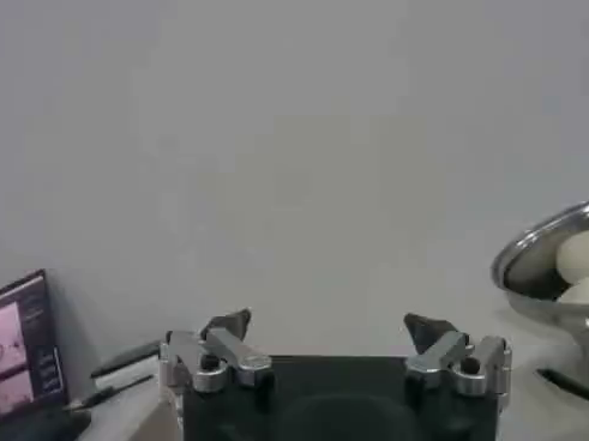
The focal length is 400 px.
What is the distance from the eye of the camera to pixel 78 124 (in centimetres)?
74.8

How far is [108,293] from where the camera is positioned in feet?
2.52

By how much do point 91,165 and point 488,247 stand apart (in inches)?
28.17

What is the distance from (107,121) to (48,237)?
0.26 metres

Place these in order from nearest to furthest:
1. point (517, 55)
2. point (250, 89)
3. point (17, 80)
point (517, 55), point (250, 89), point (17, 80)

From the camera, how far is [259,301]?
71.1cm

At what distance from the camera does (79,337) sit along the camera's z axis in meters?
0.79

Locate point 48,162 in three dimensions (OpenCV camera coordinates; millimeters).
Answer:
(-468, -111, 767)

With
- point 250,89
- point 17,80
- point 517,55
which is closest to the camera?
point 517,55

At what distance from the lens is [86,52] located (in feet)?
2.39

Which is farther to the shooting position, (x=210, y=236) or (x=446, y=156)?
(x=210, y=236)

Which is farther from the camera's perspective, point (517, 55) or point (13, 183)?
point (13, 183)

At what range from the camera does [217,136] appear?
0.69 meters

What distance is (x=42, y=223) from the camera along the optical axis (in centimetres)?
78.1

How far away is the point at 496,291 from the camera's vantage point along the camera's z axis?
62.3 cm

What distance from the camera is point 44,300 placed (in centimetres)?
76.2

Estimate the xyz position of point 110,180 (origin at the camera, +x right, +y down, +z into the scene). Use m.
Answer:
(-0.340, -0.075, 0.746)

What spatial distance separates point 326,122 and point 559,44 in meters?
0.35

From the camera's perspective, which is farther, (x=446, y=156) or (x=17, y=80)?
(x=17, y=80)

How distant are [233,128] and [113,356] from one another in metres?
0.50

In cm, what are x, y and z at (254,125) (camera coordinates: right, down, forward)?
(-6.7, -16.3, 67.8)

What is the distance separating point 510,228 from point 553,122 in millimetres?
167

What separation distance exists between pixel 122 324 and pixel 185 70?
0.49 m
